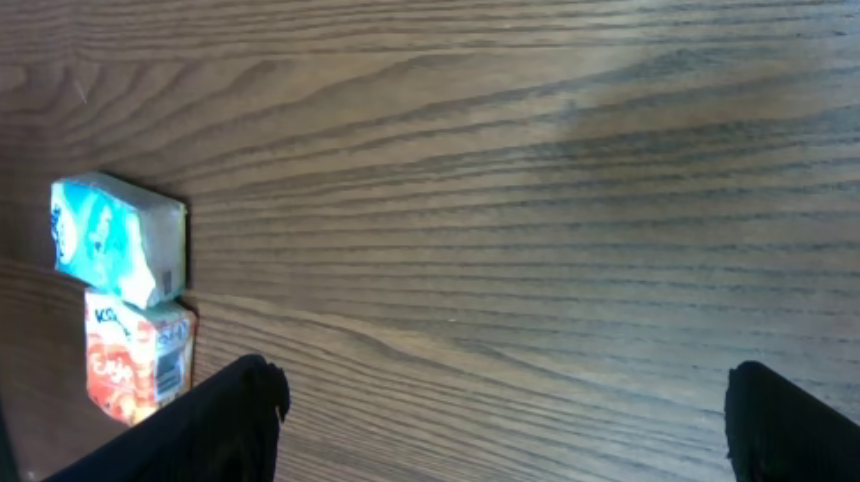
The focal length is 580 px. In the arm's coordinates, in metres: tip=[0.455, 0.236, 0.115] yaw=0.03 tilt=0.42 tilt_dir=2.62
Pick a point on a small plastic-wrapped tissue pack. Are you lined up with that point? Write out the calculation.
Small plastic-wrapped tissue pack: at (119, 223)
Spot straight below the gripper: (638, 211)
Gap right in the image ≈ -0.245 m
Gap up in the image ≈ -0.025 m
Image right, in the arm's axes = (cos(yaw), sin(yaw)) = (cos(0.03), sin(0.03)) = (1.000, 0.030)
Image up, in the arm's axes = (-sin(yaw), cos(yaw)) = (-0.030, 1.000)
Move = gap right × image right + gap up × image up = -0.245 × (1.000, 0.030) + (-0.025) × (-0.030, 1.000) = (-0.244, -0.032) m
New position = tip + move = (0.455, 0.236) + (-0.244, -0.032) = (0.211, 0.204) m
Distance to move = √((-0.244)² + (-0.032)²) = 0.246 m
Lined up (within 0.02 m)? 0.246 ≥ 0.02, so no
